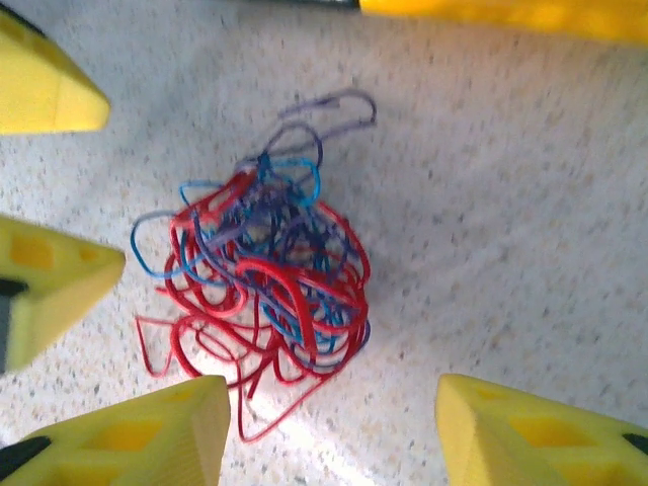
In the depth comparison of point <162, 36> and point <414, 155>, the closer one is point <414, 155>.
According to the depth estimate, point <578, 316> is 15.3 cm from the camera.
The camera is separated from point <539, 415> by 7.0 cm.
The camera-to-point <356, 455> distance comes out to 17.0 cm.
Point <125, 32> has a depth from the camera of 25.3 cm.
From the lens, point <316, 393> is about 18.0 cm away.
